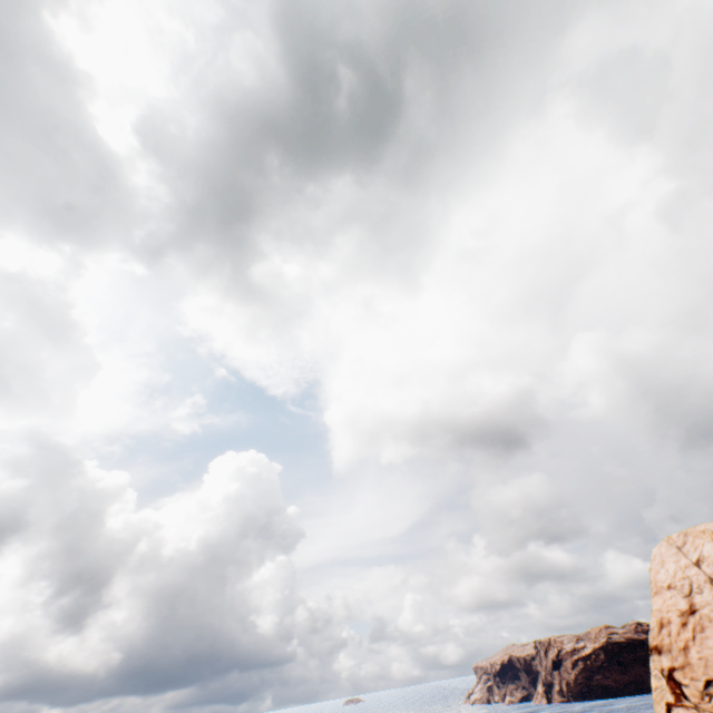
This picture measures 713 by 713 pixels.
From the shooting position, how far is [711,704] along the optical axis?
190 feet

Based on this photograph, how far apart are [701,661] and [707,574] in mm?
14307

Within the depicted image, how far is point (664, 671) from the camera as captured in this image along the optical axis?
64.5 m

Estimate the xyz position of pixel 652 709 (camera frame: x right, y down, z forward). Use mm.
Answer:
(65960, 78630, 79500)

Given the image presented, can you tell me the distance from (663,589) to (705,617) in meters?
7.92

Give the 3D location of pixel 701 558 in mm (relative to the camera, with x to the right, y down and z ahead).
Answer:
(66434, 38959, 68688)

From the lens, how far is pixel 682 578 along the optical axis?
6994 centimetres

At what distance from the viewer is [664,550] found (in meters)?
75.8

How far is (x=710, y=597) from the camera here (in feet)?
212

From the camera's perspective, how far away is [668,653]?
2584 inches

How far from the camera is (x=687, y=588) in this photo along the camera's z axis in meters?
68.4

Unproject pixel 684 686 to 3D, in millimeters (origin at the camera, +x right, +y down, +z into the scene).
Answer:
(56829, 57215, 61750)

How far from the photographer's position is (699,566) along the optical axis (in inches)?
2689

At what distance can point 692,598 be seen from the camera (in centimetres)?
6712
